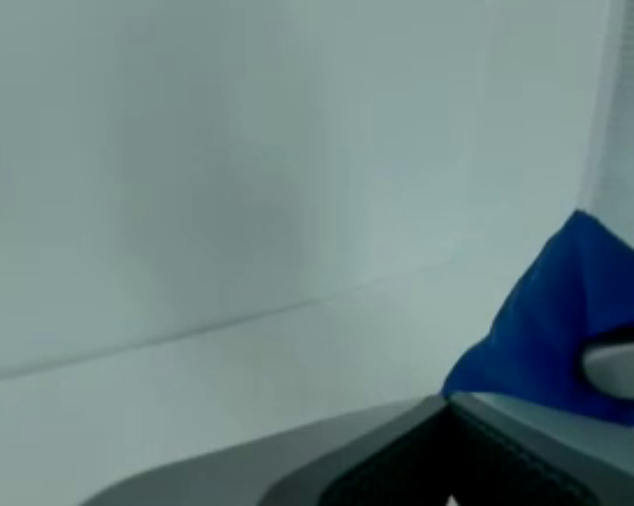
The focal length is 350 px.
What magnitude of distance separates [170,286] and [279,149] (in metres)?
0.217

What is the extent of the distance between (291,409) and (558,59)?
0.794 metres

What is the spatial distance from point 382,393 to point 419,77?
1.689 feet

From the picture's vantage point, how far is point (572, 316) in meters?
0.106

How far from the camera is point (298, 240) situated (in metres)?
0.532

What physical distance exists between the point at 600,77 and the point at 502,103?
22.6 centimetres

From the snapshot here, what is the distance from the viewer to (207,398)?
37.9 centimetres

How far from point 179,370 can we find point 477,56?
2.512ft

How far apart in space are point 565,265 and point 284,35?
1.436 ft

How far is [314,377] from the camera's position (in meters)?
0.419

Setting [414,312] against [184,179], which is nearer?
[184,179]

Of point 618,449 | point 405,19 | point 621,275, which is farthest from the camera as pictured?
point 405,19

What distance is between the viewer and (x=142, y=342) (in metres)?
0.441

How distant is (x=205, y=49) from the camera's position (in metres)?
0.371

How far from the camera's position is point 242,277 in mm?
497

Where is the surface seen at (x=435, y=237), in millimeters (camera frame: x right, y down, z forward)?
(253, -31, 733)

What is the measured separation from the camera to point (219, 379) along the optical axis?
1.338 feet

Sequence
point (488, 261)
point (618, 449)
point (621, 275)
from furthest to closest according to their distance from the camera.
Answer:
1. point (488, 261)
2. point (621, 275)
3. point (618, 449)

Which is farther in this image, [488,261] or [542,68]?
[488,261]

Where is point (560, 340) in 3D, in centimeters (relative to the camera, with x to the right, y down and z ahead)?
(8.9, 3.6, 10.9)

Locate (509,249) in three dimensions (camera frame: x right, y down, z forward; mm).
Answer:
(430, -2, 711)

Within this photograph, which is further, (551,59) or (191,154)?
(551,59)

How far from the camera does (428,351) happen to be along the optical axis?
1.529 feet
